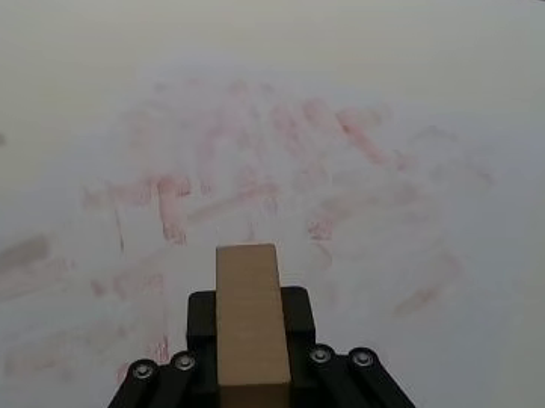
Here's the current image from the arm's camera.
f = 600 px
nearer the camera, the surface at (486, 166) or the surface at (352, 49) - the surface at (486, 166)
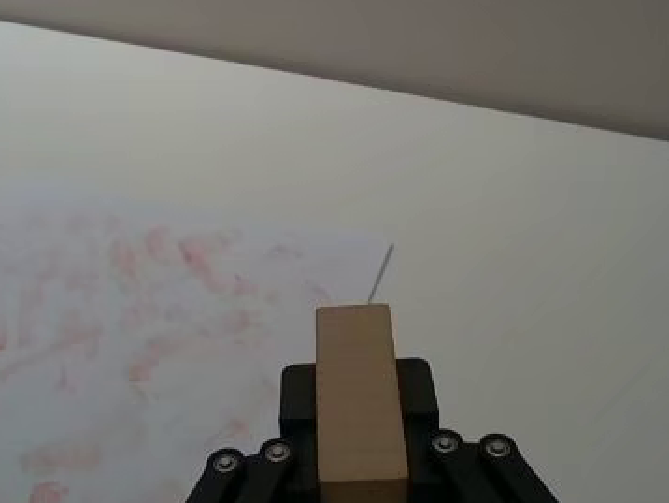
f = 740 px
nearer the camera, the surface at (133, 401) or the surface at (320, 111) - the surface at (133, 401)
